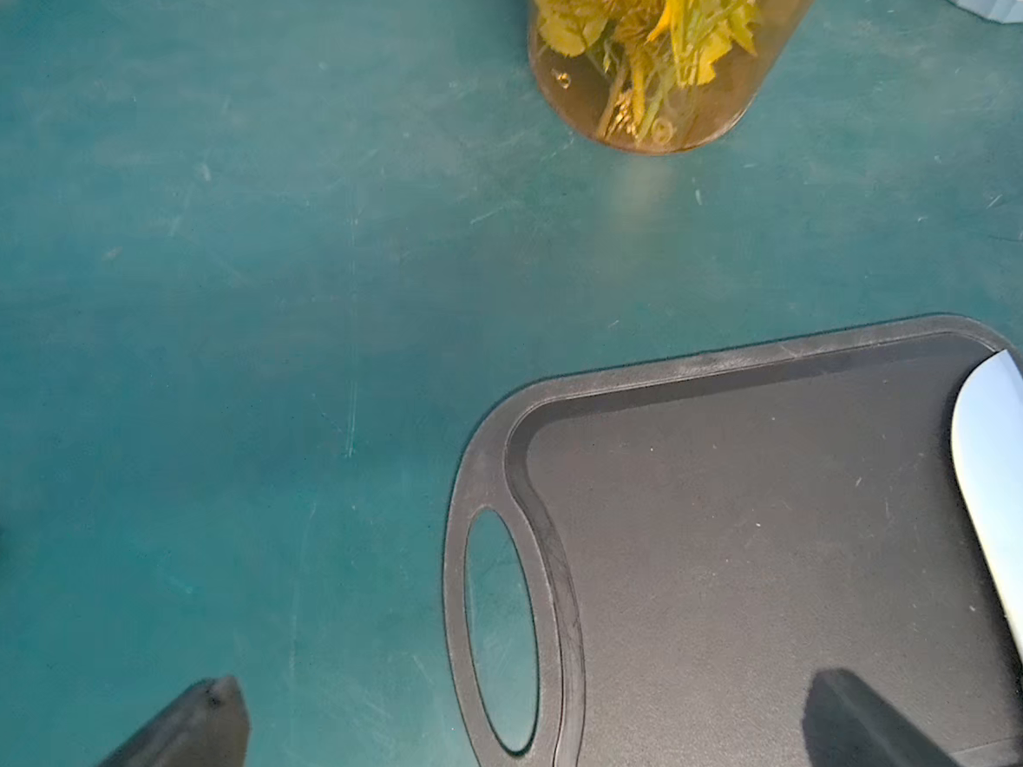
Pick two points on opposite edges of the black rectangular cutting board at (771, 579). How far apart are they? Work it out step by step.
Real size ~ 25.7 cm
Edge pixels: (445, 605), (984, 563)
Size in the image = sqrt((984 - 445)**2 + (605 - 563)**2) = 541 px
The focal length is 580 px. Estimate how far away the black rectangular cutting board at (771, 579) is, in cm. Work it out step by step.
Distance = focal length * real size / size in the image = 580 * 25.7 / 541 = 27.6 cm
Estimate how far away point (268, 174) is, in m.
0.32
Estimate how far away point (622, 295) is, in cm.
31.0
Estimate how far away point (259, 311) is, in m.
0.30
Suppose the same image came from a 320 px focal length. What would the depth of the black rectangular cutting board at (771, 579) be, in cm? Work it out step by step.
Distance = focal length * real size / size in the image = 320 * 25.7 / 541 = 15.2 cm
